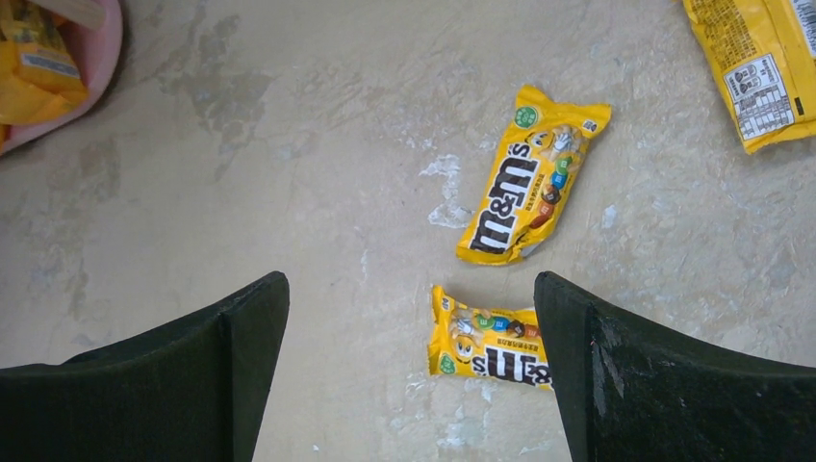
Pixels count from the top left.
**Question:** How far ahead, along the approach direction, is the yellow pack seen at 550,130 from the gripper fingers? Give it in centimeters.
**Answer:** 15.0

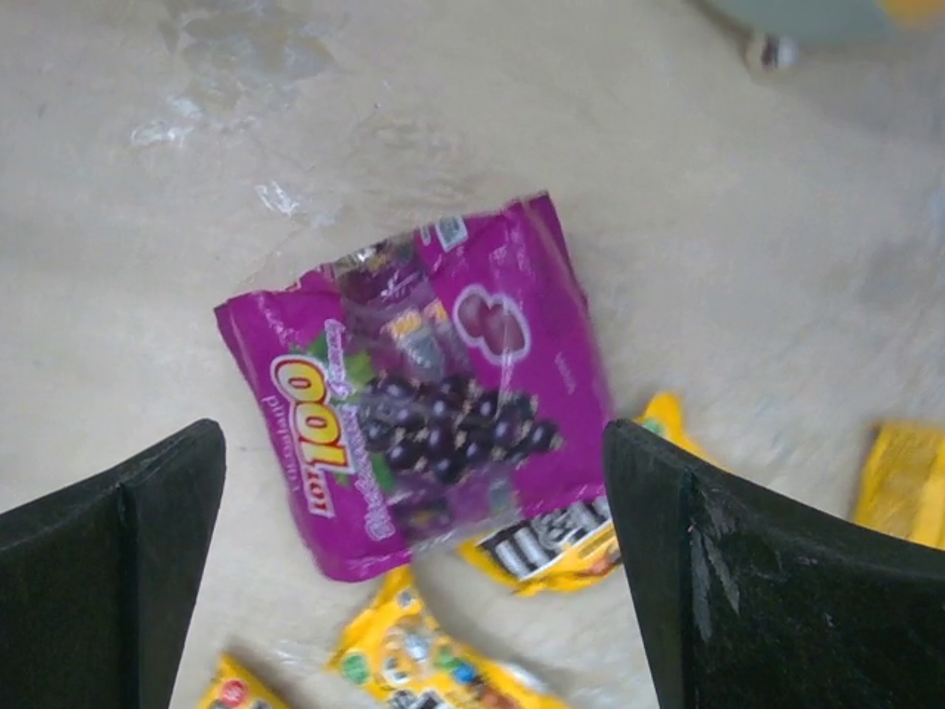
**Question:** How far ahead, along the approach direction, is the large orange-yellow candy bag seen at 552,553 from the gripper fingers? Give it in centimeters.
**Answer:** 3.9

